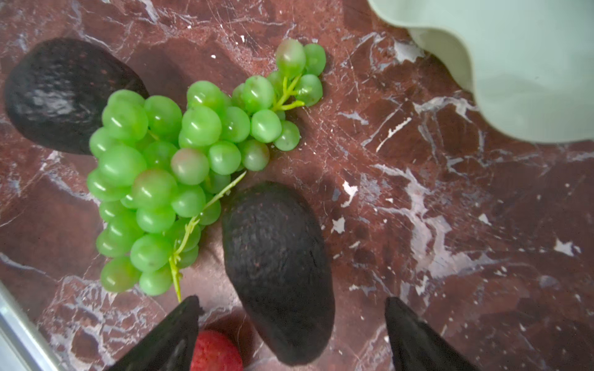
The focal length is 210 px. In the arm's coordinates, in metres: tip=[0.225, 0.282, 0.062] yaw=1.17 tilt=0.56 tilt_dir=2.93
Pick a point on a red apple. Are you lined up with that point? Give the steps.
Red apple: at (215, 353)
Going straight down, the gripper lands at: (287, 304)
Error right in the picture ≈ -0.045 m
Error up in the picture ≈ -0.039 m
Picture right, in the arm's axes = (cos(yaw), sin(yaw)) = (cos(1.17), sin(1.17)) = (0.390, 0.921)
Picture up, in the arm's axes = (-sin(yaw), cos(yaw)) = (-0.921, 0.390)
Move = error right × picture right + error up × picture up = -0.045 × (0.390, 0.921) + (-0.039) × (-0.921, 0.390) = (0.018, -0.057) m
New position = tip + move = (0.225, 0.282) + (0.018, -0.057) = (0.243, 0.225) m
Length of the move = √(0.018² + (-0.057)²) = 0.060 m
Lined up (within 0.02 m)? 0.060 ≥ 0.02, so no
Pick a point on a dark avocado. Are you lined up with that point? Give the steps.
Dark avocado: at (61, 93)
Going straight down, the gripper lands at: (287, 304)
Error right in the picture ≈ -0.119 m
Error up in the picture ≈ 0.097 m
Picture right, in the arm's axes = (cos(yaw), sin(yaw)) = (cos(1.17), sin(1.17)) = (0.390, 0.921)
Picture up, in the arm's axes = (-sin(yaw), cos(yaw)) = (-0.921, 0.390)
Move = error right × picture right + error up × picture up = -0.119 × (0.390, 0.921) + 0.097 × (-0.921, 0.390) = (-0.136, -0.072) m
New position = tip + move = (0.225, 0.282) + (-0.136, -0.072) = (0.089, 0.210) m
Length of the move = √((-0.136)² + (-0.072)²) = 0.154 m
Lined up (within 0.02 m)? 0.154 ≥ 0.02, so no
